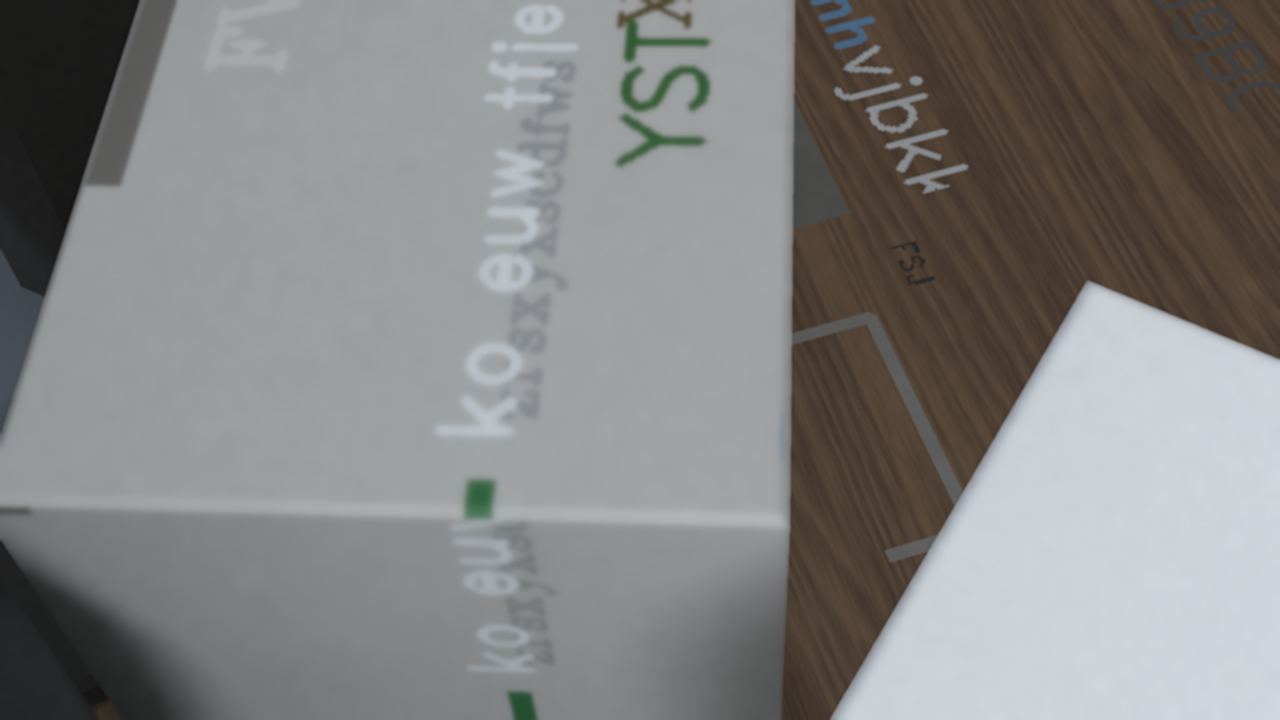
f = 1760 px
camera-to-surface at (1130, 644) distance (mm) ... 116
depth reading for the surface at (460, 487) (mm) ... 142
the surface at (973, 645) range from camera (mm) ... 117
